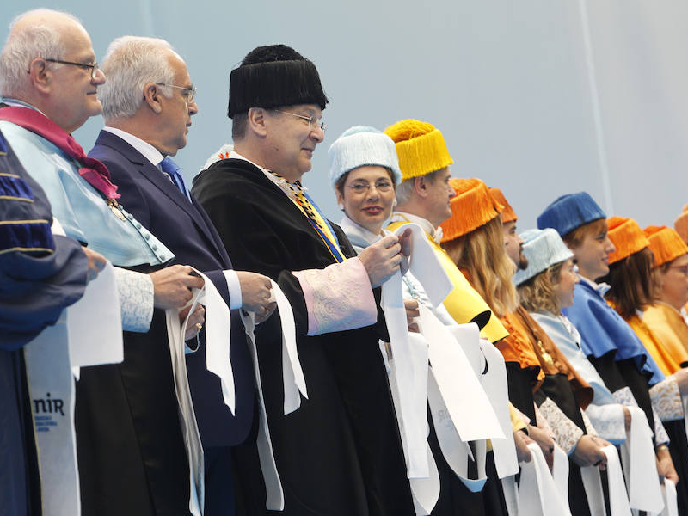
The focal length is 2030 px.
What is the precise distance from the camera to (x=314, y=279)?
6.12 m

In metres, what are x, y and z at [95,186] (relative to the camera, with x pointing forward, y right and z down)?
(5.17, -0.63, -0.18)

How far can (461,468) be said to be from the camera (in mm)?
7063

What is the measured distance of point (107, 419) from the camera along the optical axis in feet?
16.2

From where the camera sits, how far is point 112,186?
524 cm

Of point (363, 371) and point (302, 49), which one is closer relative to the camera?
point (363, 371)

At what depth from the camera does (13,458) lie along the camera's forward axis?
390 cm

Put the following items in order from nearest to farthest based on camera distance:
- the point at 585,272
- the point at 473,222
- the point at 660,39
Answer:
the point at 473,222, the point at 585,272, the point at 660,39

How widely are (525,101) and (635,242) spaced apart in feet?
11.9

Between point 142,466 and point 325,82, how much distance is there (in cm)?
716

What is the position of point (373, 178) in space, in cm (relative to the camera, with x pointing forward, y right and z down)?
(769, 11, -30)

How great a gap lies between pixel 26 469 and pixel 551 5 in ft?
40.9

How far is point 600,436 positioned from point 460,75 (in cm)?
502

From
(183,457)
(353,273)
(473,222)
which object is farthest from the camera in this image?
(473,222)

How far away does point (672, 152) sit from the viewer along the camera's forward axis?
1818cm

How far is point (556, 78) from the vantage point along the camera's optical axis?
15847 mm

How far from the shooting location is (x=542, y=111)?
15.4 metres

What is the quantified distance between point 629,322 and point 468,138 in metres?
2.79

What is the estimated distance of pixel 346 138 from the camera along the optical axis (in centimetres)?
786

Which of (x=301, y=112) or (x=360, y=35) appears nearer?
(x=301, y=112)

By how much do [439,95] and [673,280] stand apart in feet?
8.01

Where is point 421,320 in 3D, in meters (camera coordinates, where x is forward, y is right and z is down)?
(6.99, 0.27, 0.21)

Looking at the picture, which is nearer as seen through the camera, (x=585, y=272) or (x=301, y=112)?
(x=301, y=112)
